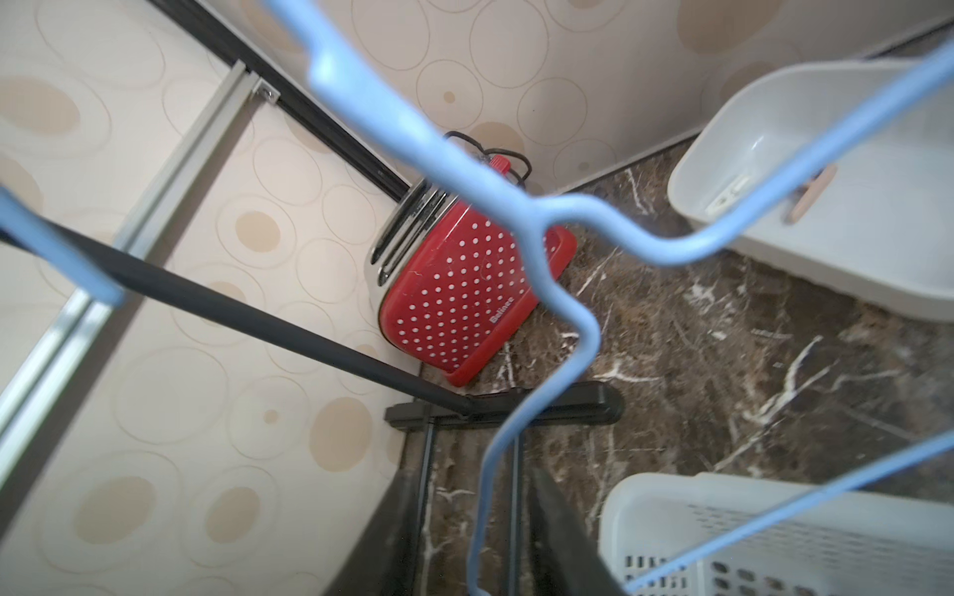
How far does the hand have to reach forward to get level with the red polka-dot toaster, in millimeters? 314 mm
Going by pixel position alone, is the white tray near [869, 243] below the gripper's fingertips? No
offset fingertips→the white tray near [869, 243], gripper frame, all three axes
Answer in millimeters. Right by 332 mm, then up by 0 mm, then forward by 206 mm
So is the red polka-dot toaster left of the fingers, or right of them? Left
